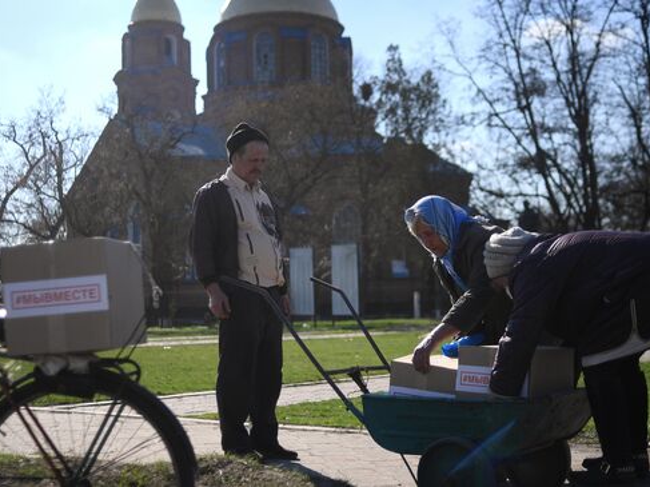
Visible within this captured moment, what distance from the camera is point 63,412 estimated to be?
3.89 meters

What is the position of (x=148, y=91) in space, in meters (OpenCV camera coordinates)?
(-12.03, -10.39, 57.66)

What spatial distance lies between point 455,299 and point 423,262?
38.8m

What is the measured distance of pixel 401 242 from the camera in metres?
40.7

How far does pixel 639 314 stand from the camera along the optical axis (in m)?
4.20

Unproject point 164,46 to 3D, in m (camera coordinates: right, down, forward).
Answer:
(-11.23, -13.85, 59.25)

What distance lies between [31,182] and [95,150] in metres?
4.09

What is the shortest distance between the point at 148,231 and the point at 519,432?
35.6 meters

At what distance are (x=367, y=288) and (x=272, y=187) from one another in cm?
924

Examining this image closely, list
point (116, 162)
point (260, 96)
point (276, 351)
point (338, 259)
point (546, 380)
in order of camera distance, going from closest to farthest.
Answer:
point (546, 380), point (276, 351), point (338, 259), point (116, 162), point (260, 96)

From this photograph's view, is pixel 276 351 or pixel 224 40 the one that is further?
pixel 224 40

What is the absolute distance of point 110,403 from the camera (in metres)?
3.49

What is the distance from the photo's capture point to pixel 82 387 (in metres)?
3.44

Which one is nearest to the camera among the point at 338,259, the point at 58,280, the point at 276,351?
the point at 58,280

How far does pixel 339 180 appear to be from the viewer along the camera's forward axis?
45271mm

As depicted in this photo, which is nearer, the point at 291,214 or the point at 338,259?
the point at 338,259

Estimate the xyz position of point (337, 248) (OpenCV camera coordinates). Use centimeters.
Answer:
(42, 19, 2956)

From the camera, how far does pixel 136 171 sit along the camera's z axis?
1503 inches

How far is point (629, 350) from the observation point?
422cm

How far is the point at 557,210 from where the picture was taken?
113ft

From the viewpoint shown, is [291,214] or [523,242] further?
[291,214]

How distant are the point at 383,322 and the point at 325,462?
26163 millimetres

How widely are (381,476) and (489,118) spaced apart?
3129 centimetres
